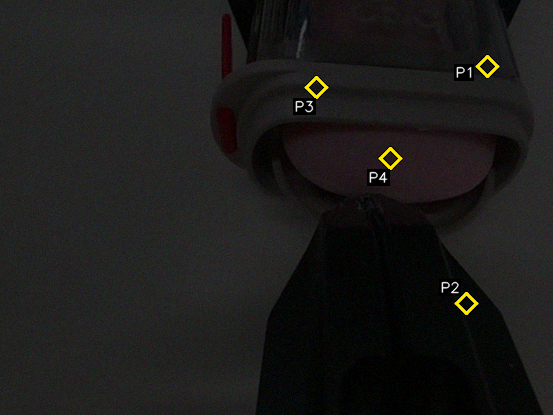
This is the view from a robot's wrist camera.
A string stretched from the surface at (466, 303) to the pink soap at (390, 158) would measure 4.7 cm.
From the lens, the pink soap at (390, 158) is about 10.4 cm away.
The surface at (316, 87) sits 9.7 cm from the camera.
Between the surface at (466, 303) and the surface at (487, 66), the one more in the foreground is the surface at (466, 303).
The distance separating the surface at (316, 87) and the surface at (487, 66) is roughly 4.1 cm.
